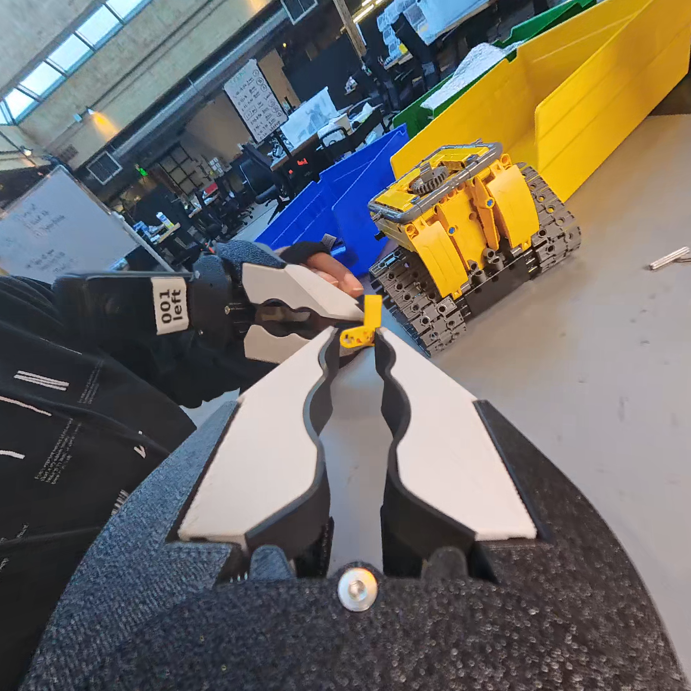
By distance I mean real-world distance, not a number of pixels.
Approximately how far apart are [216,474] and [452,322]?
0.24 meters

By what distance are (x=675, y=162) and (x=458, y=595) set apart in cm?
42.3

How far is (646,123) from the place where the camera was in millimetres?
375

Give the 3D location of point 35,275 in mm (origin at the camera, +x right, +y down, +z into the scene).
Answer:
(-2203, -487, 2636)

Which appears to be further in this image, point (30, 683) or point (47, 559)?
point (47, 559)

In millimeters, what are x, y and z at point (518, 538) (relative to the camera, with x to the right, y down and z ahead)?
(32, 35, 59)

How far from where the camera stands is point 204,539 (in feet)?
0.20

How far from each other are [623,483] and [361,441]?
0.17 meters

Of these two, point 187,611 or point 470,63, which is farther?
point 470,63

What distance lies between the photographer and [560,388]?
0.690 ft

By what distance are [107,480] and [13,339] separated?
14.6cm

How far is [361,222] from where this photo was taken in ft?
1.62

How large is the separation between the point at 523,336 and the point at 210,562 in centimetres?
26.0

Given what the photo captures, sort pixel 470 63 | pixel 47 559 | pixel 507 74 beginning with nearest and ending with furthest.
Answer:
pixel 47 559 < pixel 507 74 < pixel 470 63

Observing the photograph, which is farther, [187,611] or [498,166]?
[498,166]

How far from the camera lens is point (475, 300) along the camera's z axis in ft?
0.93

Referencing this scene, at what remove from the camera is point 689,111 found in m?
0.35

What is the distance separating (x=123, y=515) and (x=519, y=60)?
27.59 inches

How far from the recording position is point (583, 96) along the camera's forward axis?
1.033ft

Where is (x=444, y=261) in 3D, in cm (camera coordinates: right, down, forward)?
(7.5, -6.0, 25.6)

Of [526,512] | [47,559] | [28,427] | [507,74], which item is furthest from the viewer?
[507,74]

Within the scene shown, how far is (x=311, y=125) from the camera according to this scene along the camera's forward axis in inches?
104.35

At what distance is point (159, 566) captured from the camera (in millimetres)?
57
